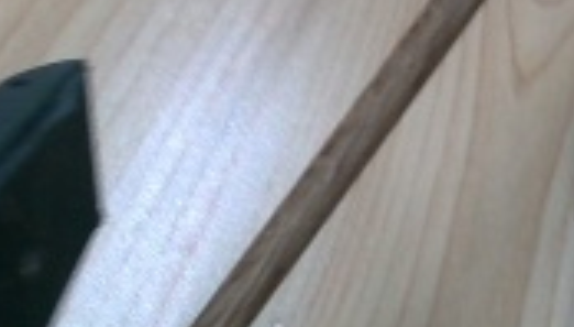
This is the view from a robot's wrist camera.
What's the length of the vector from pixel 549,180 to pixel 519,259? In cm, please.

2.1 cm.

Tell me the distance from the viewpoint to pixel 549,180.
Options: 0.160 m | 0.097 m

0.160 m

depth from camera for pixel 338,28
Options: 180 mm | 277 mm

180 mm

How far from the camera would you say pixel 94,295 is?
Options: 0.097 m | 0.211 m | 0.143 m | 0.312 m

0.143 m

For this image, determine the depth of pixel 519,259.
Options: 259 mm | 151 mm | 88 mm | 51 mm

151 mm

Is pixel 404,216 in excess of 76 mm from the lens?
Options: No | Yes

Yes

